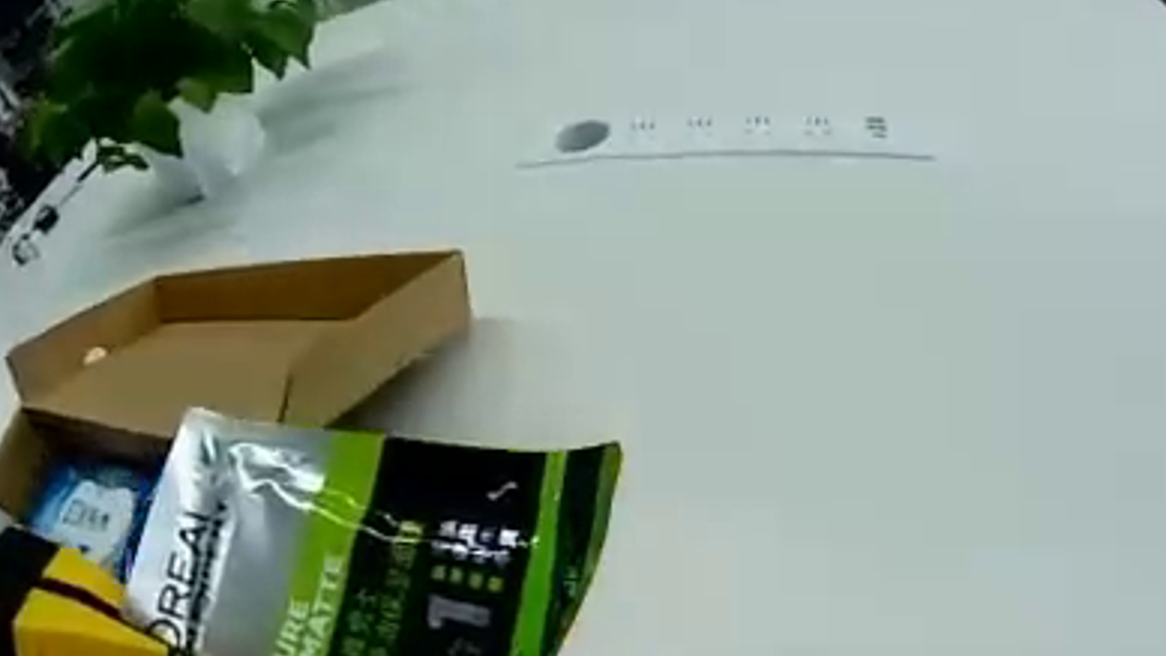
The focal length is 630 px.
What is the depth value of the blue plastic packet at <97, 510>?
About 31.0 cm.
